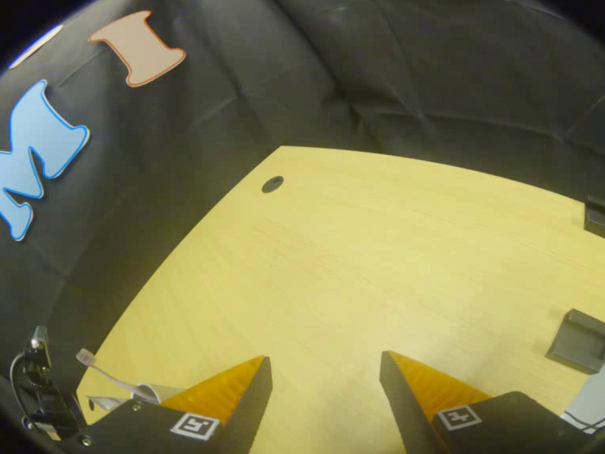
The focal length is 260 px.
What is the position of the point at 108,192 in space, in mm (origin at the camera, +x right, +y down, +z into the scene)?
(-438, -111, 472)

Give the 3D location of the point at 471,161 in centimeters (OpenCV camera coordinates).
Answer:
(36.4, -18.2, 47.5)

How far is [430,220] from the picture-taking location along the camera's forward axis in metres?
0.316

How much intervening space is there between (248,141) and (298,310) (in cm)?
54.1

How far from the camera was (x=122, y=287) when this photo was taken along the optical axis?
574mm

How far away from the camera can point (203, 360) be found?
33.8 centimetres

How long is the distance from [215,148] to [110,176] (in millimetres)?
276

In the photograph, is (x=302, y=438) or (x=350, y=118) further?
(x=350, y=118)

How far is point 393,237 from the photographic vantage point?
0.328 meters

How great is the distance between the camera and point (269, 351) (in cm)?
29.7

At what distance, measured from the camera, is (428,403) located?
0.235 feet

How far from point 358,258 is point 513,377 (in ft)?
0.817

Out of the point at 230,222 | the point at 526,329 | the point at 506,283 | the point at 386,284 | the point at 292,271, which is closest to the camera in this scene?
the point at 526,329

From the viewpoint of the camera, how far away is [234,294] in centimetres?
40.4

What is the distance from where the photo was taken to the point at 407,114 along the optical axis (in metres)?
0.524

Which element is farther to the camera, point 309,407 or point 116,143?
point 116,143

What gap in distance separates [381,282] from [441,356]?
0.400ft
